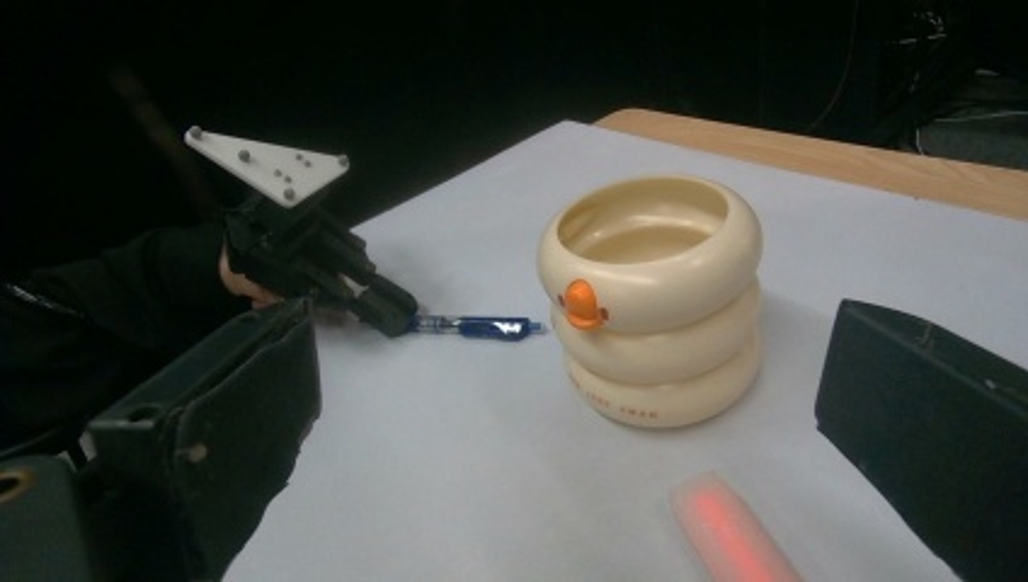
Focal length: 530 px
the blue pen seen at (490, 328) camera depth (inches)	14.1
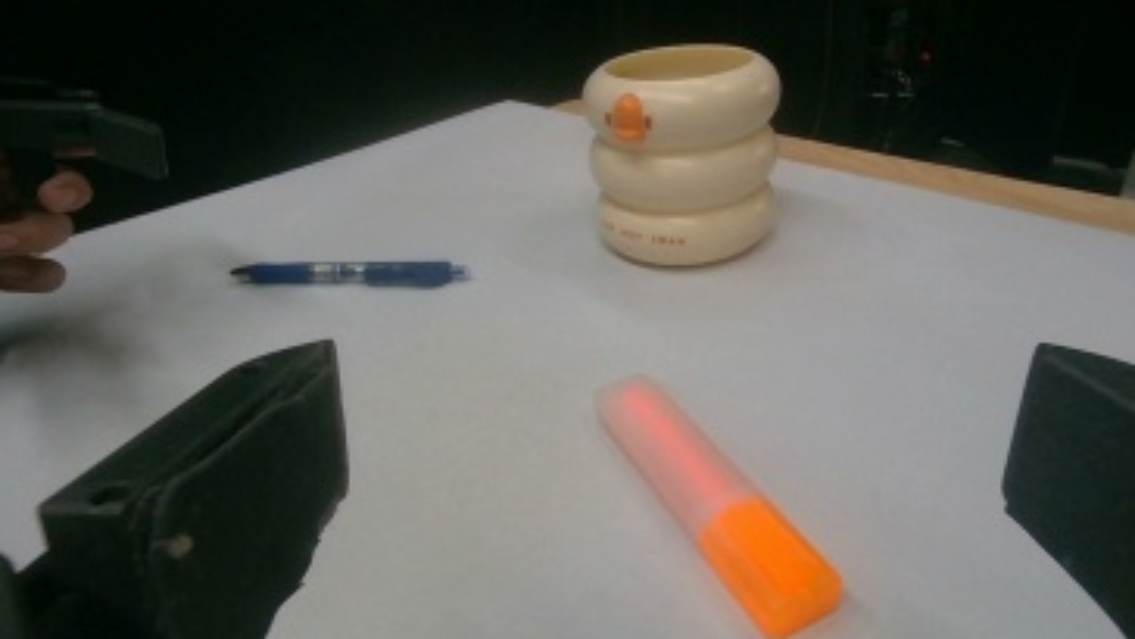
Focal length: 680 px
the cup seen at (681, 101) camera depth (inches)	12.5
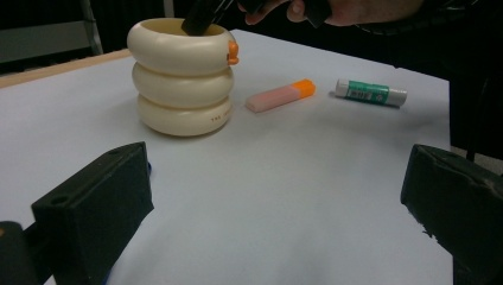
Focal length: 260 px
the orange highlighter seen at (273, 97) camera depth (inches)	13.4
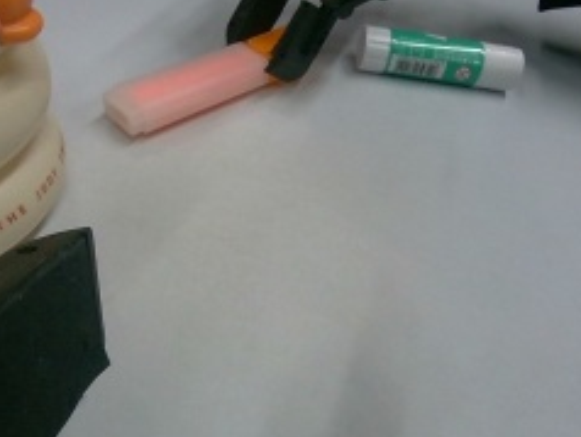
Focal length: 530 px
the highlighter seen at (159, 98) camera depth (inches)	9.3
